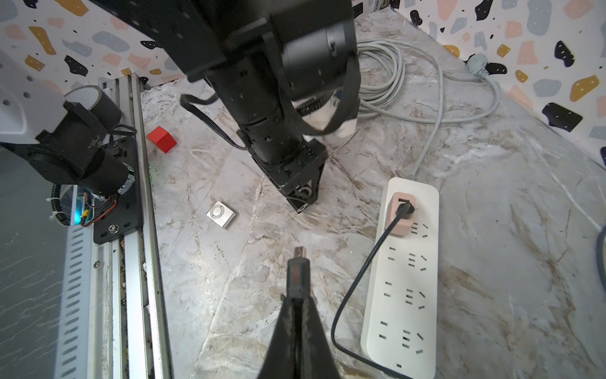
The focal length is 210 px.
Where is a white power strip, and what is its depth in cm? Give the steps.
Position in the image: (398, 329)
Endpoints: (370, 277), (437, 279)
Span in the image = √((437 − 370)² + (279 − 277)²) = 67 px
True span ≈ 8.0 cm
Distance from the camera = focal length × true span ÷ span in the image = 210 × 8.0 ÷ 67 = 25.1 cm
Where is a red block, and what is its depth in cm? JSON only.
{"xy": [161, 137], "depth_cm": 39.6}
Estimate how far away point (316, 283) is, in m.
0.294
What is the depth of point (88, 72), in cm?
50.1
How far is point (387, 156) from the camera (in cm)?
38.2
